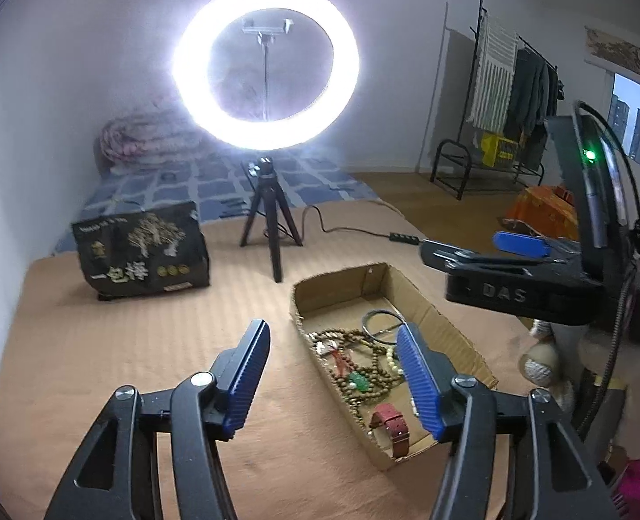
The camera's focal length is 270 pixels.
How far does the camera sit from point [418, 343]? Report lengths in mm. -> About 101 millimetres
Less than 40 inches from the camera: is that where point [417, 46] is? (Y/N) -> N
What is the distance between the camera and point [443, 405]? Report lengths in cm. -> About 7.0 centimetres
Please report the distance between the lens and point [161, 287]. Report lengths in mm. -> About 400 millimetres
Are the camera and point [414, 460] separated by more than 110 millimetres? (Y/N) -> Y
